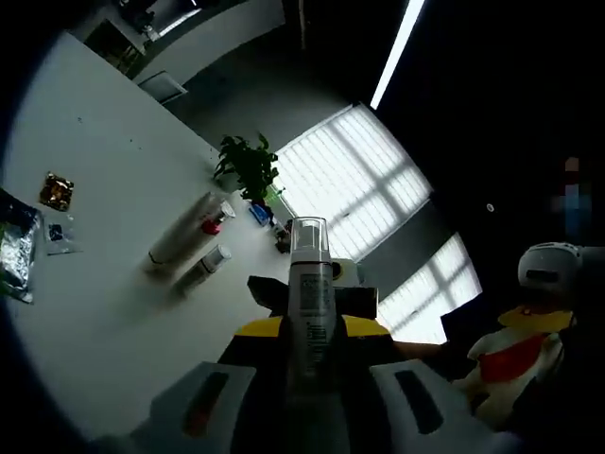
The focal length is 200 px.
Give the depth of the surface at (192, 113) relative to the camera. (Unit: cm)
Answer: Approximately 246.3 cm.
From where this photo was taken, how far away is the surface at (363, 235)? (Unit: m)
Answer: Approximately 2.551 m.
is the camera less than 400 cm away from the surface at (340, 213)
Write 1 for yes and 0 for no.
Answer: 1
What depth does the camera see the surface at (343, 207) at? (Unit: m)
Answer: Approximately 2.559 m.
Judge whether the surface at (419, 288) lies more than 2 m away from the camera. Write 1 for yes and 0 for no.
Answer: 1
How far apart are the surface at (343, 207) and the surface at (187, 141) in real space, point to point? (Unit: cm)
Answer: Approximately 204.1 cm.
